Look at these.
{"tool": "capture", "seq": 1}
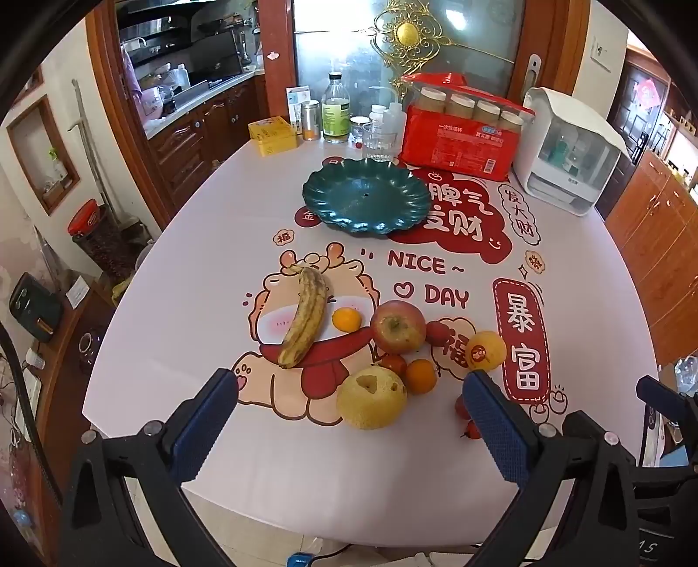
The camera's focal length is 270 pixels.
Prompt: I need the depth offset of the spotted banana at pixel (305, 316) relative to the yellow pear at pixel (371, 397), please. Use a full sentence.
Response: The camera's distance to the spotted banana at pixel (305, 316) is greater than its distance to the yellow pear at pixel (371, 397) by 74mm.

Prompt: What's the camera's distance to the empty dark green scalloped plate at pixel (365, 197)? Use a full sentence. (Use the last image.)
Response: The camera is separated from the empty dark green scalloped plate at pixel (365, 197) by 492mm.

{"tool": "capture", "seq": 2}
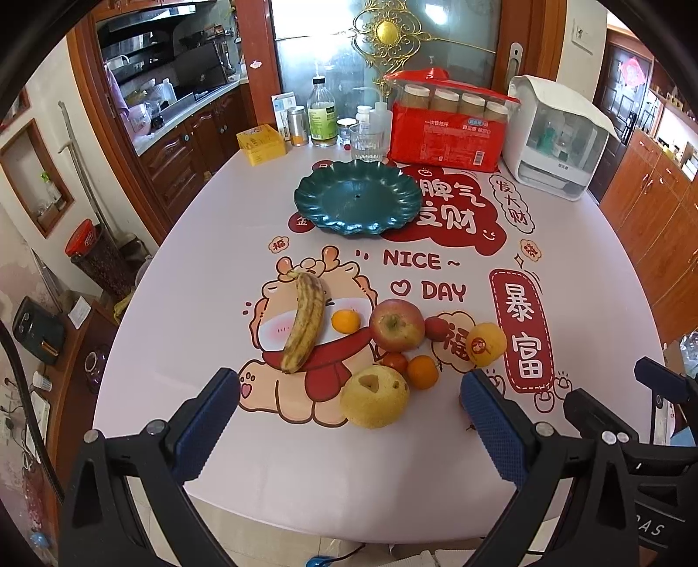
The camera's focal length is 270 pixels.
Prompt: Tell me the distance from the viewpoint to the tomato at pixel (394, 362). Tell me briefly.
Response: The scene depth at the tomato at pixel (394, 362) is 303mm.

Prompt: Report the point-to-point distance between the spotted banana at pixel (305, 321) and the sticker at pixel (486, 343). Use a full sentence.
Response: The distance from the spotted banana at pixel (305, 321) to the sticker at pixel (486, 343) is 223mm.

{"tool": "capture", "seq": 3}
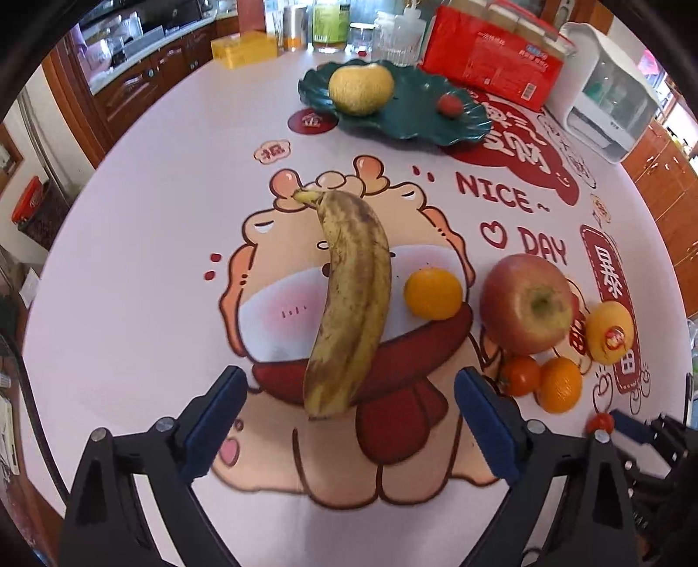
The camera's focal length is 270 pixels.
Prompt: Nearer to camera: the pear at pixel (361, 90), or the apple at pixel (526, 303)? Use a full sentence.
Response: Depth-wise, of the pear at pixel (361, 90) and the apple at pixel (526, 303), the nearer is the apple.

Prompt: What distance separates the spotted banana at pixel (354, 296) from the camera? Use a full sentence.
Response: Looking through the camera, the spotted banana at pixel (354, 296) is about 136mm away.

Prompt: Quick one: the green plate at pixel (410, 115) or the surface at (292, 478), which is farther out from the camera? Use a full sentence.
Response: Looking at the surface at (292, 478) and the green plate at pixel (410, 115), the one further back is the green plate at pixel (410, 115).

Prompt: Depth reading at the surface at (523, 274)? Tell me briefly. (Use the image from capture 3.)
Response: The camera is separated from the surface at (523, 274) by 127mm.

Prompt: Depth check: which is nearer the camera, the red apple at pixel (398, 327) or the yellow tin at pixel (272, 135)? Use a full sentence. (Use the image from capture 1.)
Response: Depth-wise, of the red apple at pixel (398, 327) and the yellow tin at pixel (272, 135), the nearer is the red apple.

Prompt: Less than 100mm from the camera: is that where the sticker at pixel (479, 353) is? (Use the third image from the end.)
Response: No.

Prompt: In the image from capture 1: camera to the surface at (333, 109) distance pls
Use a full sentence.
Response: Looking through the camera, the surface at (333, 109) is about 556mm away.

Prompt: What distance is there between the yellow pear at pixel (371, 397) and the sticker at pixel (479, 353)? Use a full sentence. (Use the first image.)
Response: The real-world distance between the yellow pear at pixel (371, 397) and the sticker at pixel (479, 353) is approximately 143mm.

